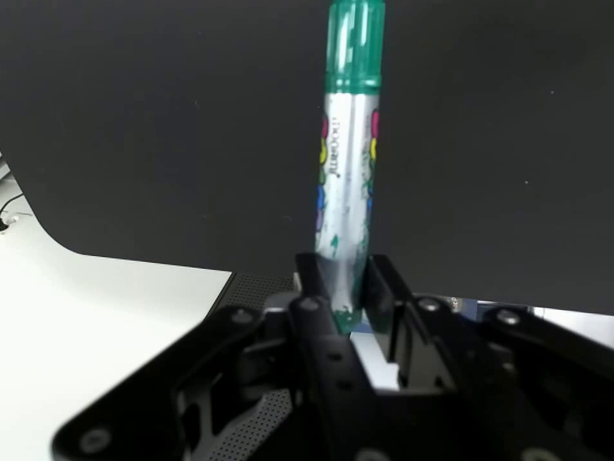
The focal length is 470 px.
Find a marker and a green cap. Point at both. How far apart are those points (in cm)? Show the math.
Marker: pixel (336, 220), depth: about 16.1 cm
Green cap: pixel (352, 48), depth: about 14.9 cm
Offset across the image: about 5.4 cm
Depth offset = 16.1 - 14.9 = 1.2 cm
Straight-line distance = sqrt(offset across the image^2 + depth offset^2) = sqrt(5.4^2 + 1.2^2) = 5.5 cm
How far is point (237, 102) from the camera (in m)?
0.40
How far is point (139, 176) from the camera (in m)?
0.50
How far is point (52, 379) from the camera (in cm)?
98.2
